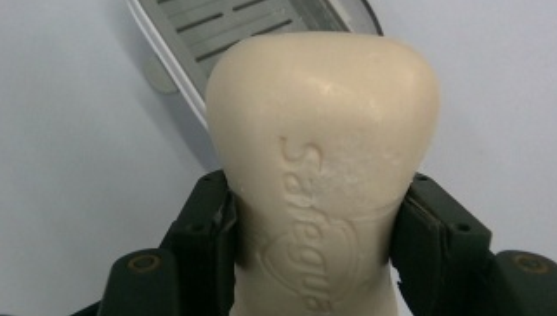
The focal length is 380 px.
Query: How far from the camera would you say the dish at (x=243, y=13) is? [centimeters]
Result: 18.6 centimeters
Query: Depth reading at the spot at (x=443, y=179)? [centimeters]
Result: 21.8 centimeters
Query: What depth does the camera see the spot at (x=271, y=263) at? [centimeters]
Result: 7.8 centimeters
